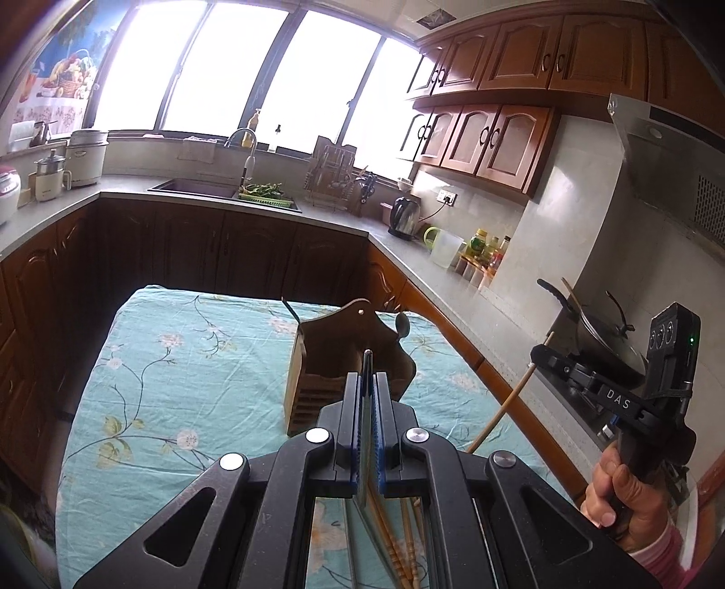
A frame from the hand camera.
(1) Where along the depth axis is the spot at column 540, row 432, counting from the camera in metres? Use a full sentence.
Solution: Seen from the camera, the spot at column 540, row 432 lies at a depth of 0.487 meters.
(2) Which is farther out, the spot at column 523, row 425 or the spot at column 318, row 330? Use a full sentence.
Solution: For the spot at column 523, row 425 versus the spot at column 318, row 330, the deeper object is the spot at column 523, row 425.
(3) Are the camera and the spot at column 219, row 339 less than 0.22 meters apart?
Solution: No.
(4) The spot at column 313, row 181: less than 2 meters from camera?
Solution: Yes.
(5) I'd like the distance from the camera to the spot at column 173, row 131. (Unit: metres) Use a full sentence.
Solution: From where the picture was taken, the spot at column 173, row 131 is about 1.225 meters away.
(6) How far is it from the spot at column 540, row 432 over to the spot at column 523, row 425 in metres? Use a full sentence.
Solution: The estimated distance from the spot at column 523, row 425 to the spot at column 540, row 432 is 0.049 meters.
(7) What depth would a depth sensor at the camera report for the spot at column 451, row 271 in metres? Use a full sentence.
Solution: The spot at column 451, row 271 sits 1.256 meters from the camera.
